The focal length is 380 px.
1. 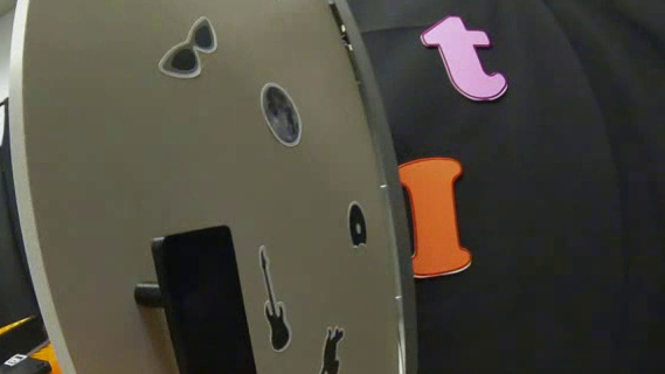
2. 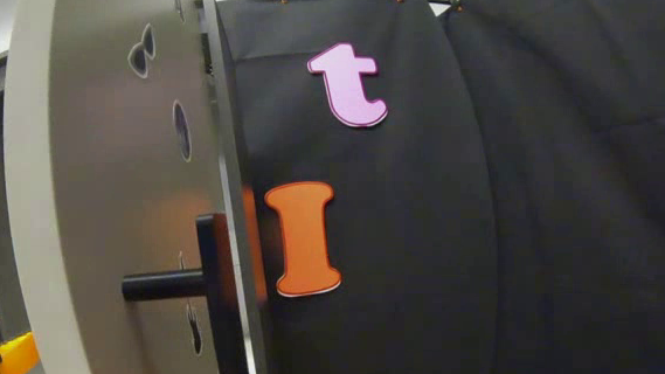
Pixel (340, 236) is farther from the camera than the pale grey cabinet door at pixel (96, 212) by 24 inches.
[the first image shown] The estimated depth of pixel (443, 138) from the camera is 25 inches.
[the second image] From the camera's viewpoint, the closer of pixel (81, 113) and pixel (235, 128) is pixel (81, 113).
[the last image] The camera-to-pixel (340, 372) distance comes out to 26 inches.
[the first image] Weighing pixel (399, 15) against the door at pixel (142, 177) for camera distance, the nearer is the door at pixel (142, 177).
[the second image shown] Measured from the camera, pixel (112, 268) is 3 inches away.
